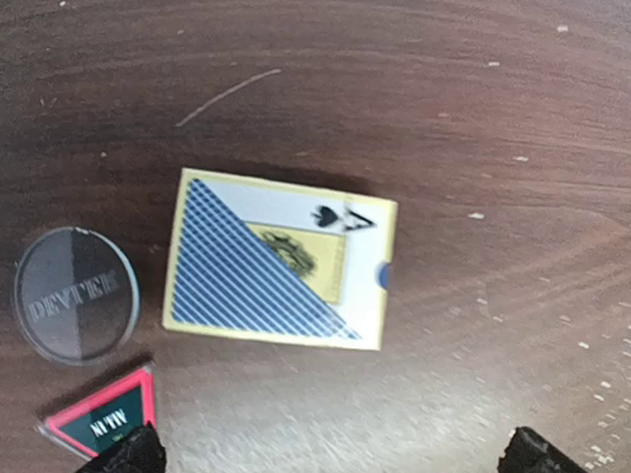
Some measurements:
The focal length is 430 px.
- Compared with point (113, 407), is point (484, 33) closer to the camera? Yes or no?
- No.
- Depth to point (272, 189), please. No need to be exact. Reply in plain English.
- That's 17 cm.
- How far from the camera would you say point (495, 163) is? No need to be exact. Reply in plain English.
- Point (495, 163) sits about 22 cm away.
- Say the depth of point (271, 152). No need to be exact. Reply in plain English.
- It's about 19 cm away.
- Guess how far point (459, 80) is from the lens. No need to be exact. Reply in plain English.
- I'd estimate 22 cm.
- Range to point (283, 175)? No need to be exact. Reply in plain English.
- Roughly 19 cm.
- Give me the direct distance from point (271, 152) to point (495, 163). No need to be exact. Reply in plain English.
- That's roughly 12 cm.
